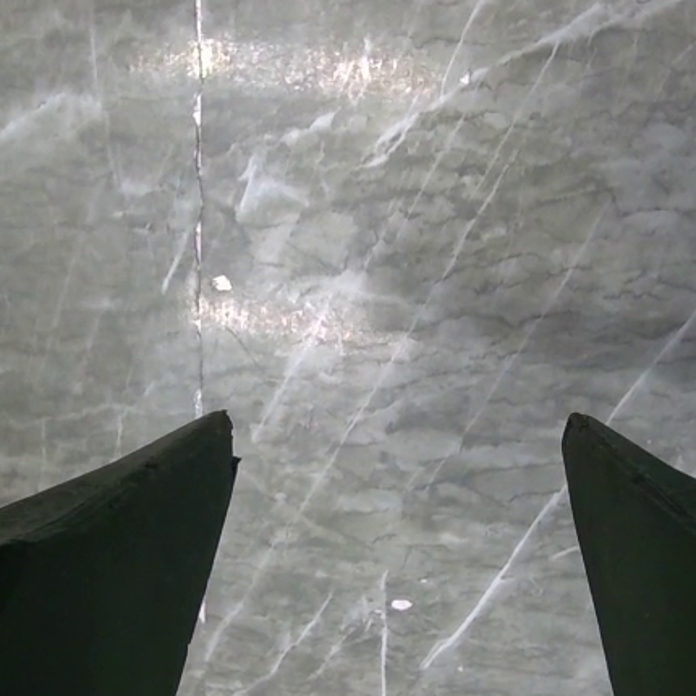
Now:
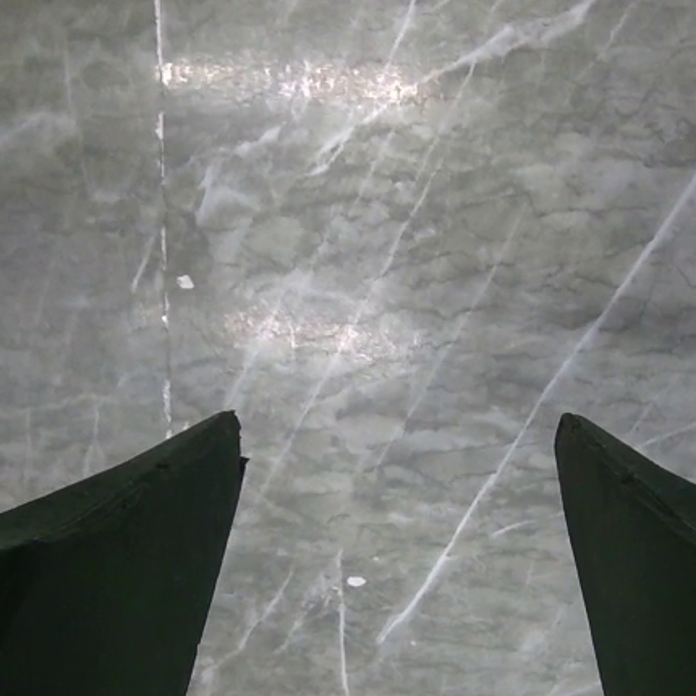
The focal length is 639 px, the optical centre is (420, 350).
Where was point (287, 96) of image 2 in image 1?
[343, 78]
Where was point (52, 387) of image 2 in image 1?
[71, 396]
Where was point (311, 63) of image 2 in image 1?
[372, 42]
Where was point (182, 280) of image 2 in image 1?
[218, 281]
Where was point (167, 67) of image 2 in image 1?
[207, 43]
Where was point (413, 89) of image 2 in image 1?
[487, 73]
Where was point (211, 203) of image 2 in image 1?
[253, 196]
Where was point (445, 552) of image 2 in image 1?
[500, 575]
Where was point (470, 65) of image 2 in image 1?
[552, 46]
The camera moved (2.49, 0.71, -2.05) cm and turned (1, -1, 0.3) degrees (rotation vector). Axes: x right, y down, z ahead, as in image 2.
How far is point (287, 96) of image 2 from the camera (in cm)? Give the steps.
In image 1: (343, 78)
Lens distortion: small
With the camera's turn undone = (343, 78) rotated by (-1, 1, -0.3) degrees = (353, 92)
Parallax in x = 353 - 287 = 66 px
Pixels from centre = 353 - 420 = -67 px
Depth = (focal length * move right - pixels from centre * move ahead) / parallax = (639 * 2.49 - (-67) * (-2.05)) / 66 = (1591.11 - 137.35) / 66 = 1453.76 / 66 = 22.0 cm
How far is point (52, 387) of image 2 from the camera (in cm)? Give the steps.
In image 1: (71, 396)
Lens distortion: small
With the camera's turn undone = (71, 396) rotated by (-1, 1, -0.3) degrees = (85, 409)
Parallax in x = 85 - 52 = 33 px
Pixels from centre = 85 - 420 = -335 px
Depth = (focal length * move right - pixels from centre * move ahead) / parallax = (639 * 2.49 - (-335) * (-2.05)) / 33 = (1591.11 - 686.75) / 33 = 904.36 / 33 = 27.4 cm
